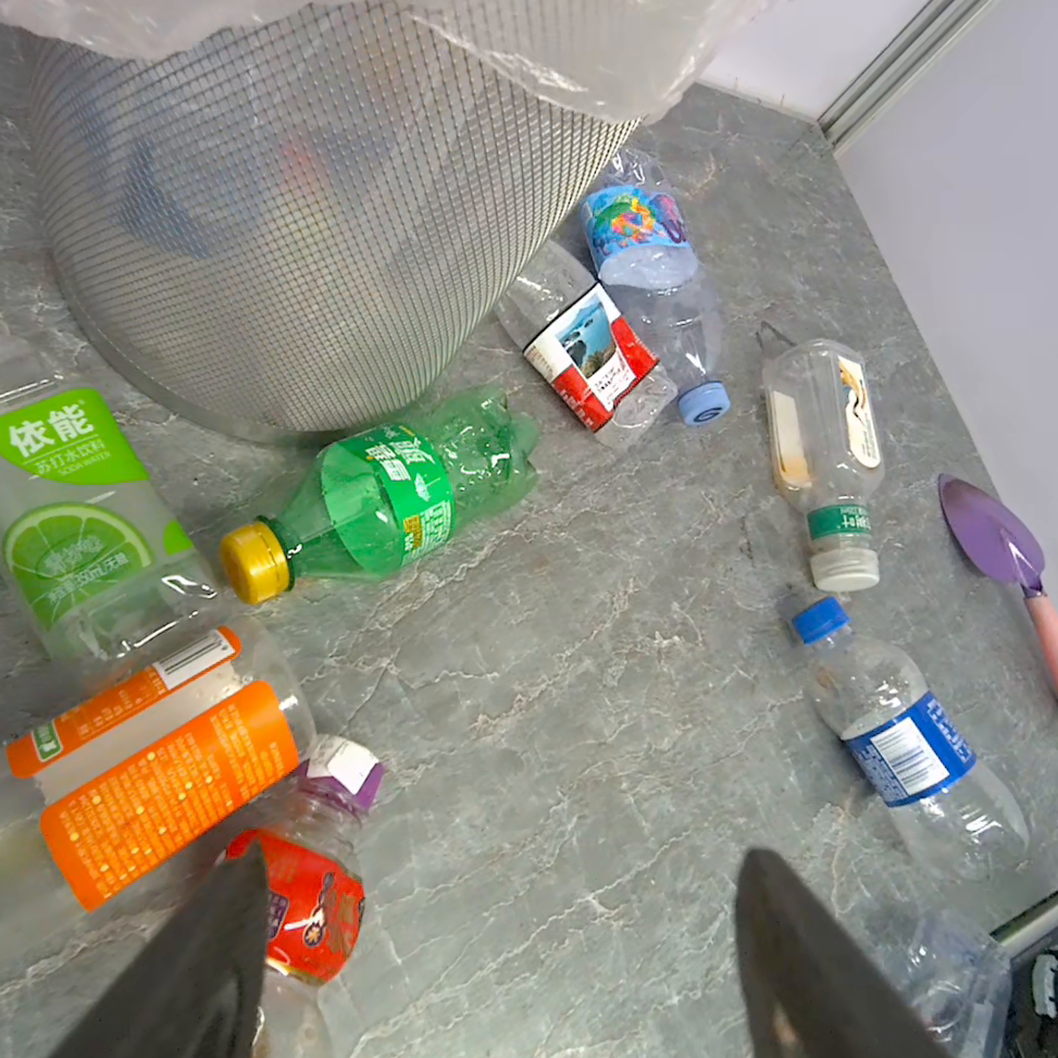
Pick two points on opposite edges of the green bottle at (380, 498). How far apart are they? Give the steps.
True size ≈ 5.8 cm
Edges: (348, 439), (414, 559)
Size in pixels = √((414 − 348)² + (559 − 439)²) = 137 px
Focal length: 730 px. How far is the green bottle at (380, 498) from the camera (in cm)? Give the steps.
Distance = focal length × true size ÷ size in pixels = 730 × 5.8 ÷ 137 = 30.9 cm
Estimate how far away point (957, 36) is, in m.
0.738
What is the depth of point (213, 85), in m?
0.203
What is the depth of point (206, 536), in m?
0.332
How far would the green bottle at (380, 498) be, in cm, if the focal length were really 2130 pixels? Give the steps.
Distance = focal length × true size ÷ size in pixels = 2130 × 5.8 ÷ 137 = 90.2 cm
